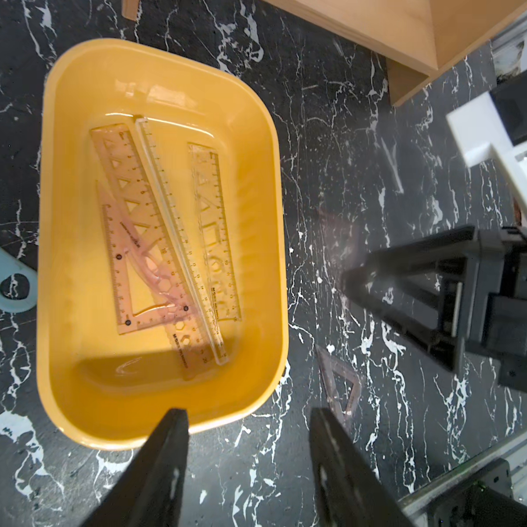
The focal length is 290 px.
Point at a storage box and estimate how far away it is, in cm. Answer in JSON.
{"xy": [53, 227], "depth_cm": 17.4}
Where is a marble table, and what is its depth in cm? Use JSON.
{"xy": [341, 136], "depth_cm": 37.5}
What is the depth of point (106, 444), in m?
0.168
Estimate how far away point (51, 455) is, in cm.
20.8
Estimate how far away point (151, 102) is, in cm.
24.8
